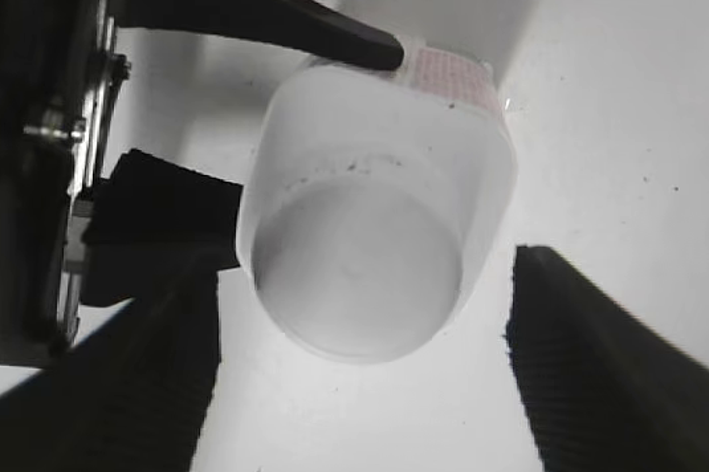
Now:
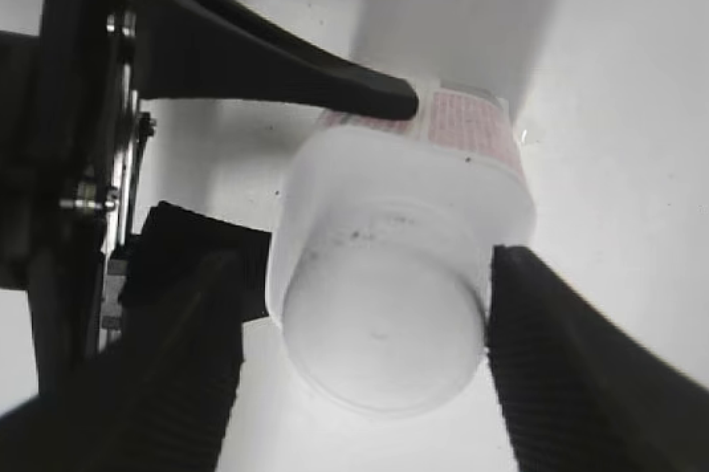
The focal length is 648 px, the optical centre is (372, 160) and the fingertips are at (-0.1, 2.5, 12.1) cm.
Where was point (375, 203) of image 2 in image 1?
[353, 144]
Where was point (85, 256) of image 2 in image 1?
[49, 191]
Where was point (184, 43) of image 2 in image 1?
out of view
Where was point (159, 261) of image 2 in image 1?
[127, 206]
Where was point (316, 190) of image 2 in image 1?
[291, 129]
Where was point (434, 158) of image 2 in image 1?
[416, 102]
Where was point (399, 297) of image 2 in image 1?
[375, 238]
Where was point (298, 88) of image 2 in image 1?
[283, 31]
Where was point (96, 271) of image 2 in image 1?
[60, 212]
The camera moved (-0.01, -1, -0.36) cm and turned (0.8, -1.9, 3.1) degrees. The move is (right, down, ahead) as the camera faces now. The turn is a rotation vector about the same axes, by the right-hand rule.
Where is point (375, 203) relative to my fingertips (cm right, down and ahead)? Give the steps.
Match in image 1: (353, 144)
Lens distortion: small
Without the rotation = (353, 144) rotated by (-0.8, 1.9, -3.1) degrees = (374, 154)
Parallax in y = 154 − 203 = -49 px
Pixels from centre = 154 − 160 = -6 px
Depth = (focal length × move down − pixels from centre × move ahead) / parallax = (648 × (-1) − (-6) × (-0.36)) / (-49) = (-648 − 2.16) / (-49) = -650.16 / (-49) = 13.3 cm
Right of the camera = (x − centre x) × depth / focal length = (375 − 372) × 13.3 / 648 = 0.1 cm
Down from the camera = (y − centre y) × depth / focal length = (203 − 160) × 13.3 / 648 = 0.9 cm
Offset = (right, down, depth) − fingertips = (0.1, 0.9, 13.3) − (-0.1, 2.5, 12.1) = (0.2, -1.6, 1.2) cm
Between the fingers? no
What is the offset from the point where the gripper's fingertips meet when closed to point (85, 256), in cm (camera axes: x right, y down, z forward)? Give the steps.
Match in image 1: (49, 191)
Lens distortion: small
Without the rotation = (49, 191) rotated by (-0.8, 1.9, -3.1) degrees = (77, 216)
Parallax in y = 216 − 256 = -40 px
Pixels from centre = 216 − 160 = 56 px
Depth = (focal length × move down − pixels from centre × move ahead) / parallax = (648 × (-1) − 56 × (-0.36)) / (-40) = (-648 − (-20.16)) / (-40) = -627.84 / (-40) = 15.7 cm
Right of the camera = (x − centre x) × depth / focal length = (85 − 372) × 15.7 / 648 = -7.0 cm
Down from the camera = (y − centre y) × depth / focal length = (256 − 160) × 15.7 / 648 = 2.3 cm
Offset = (right, down, depth) − fingertips = (-7.0, 2.3, 15.7) − (-0.1, 2.5, 12.1) = (-6.9, -0.2, 3.6) cm
Between the fingers? no
